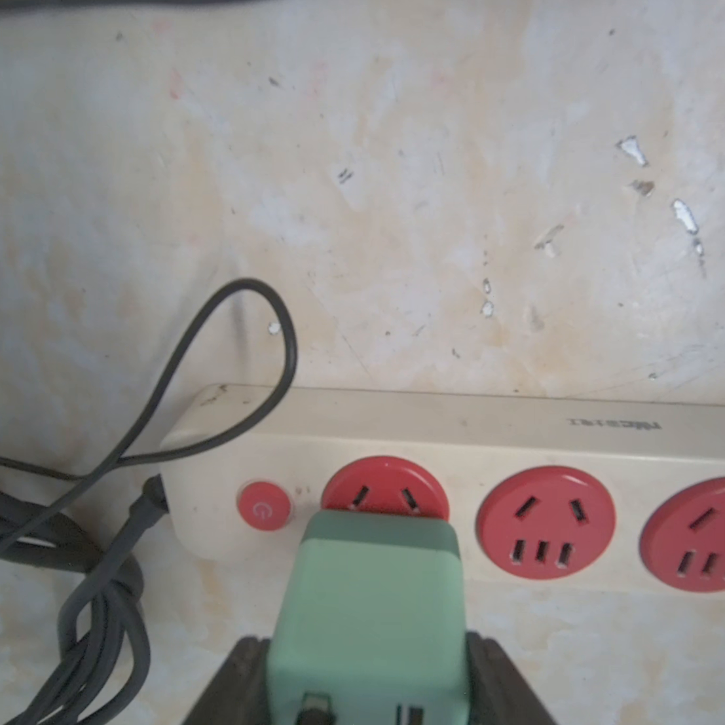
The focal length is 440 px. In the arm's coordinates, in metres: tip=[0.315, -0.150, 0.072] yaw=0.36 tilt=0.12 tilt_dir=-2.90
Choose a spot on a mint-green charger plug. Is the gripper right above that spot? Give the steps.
Mint-green charger plug: at (372, 598)
Spot straight below the gripper: (352, 647)
Error right in the image ≈ 0.005 m
Error up in the image ≈ 0.012 m
Image right, in the arm's axes = (cos(yaw), sin(yaw)) = (cos(0.36), sin(0.36)) = (0.936, 0.352)
Image up, in the arm's axes = (-sin(yaw), cos(yaw)) = (-0.352, 0.936)
Move = error right * image right + error up * image up = 0.005 * (0.936, 0.352) + 0.012 * (-0.352, 0.936) = (0.000, 0.013) m
New position = tip + move = (0.315, -0.150) + (0.000, 0.013) = (0.315, -0.137) m
Length of the move = sqrt(0.000^2 + 0.013^2) = 0.013 m
Lined up (within 0.02 m)? 0.013 < 0.02, so yes
